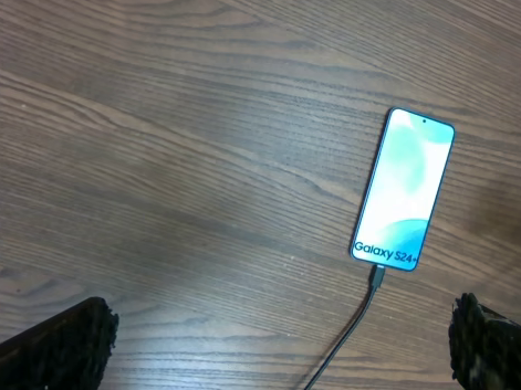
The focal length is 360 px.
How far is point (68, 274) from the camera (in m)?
0.320
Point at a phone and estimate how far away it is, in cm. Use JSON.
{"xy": [417, 137], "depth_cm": 36.1}
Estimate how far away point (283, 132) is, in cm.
34.5
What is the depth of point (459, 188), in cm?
38.5
